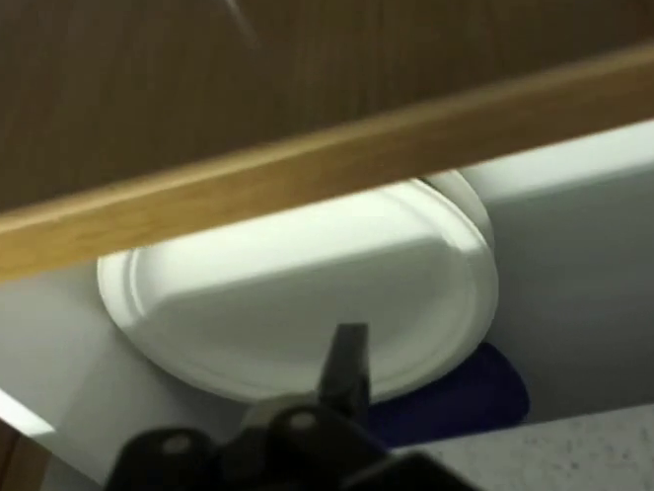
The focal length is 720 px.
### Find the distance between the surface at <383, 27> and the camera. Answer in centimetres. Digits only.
16.5

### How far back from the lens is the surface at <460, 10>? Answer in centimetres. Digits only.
16.0

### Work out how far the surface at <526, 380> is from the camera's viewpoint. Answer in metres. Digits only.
0.414

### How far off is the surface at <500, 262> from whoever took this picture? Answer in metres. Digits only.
0.350

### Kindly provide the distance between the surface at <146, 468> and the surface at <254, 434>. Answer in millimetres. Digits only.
20

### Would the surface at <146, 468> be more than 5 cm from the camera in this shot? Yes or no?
yes

